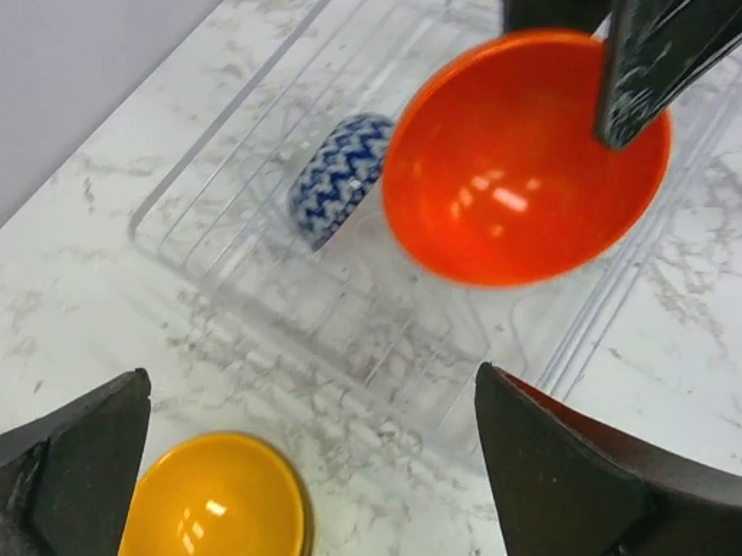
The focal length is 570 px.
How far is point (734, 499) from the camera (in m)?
0.063
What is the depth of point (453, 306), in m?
0.448
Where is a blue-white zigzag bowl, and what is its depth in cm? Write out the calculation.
Location: (338, 178)
Edges: (298, 230), (383, 116)
Size in pixels = sqrt((383 - 298)**2 + (230 - 116)**2) = 142 px
Actual size ~ 9.8 cm
Distance = focal length * actual size / size in pixels = 570 * 9.8 / 142 = 39.3 cm
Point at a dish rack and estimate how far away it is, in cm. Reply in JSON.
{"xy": [259, 259], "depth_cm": 50.0}
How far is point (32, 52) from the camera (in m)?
0.515
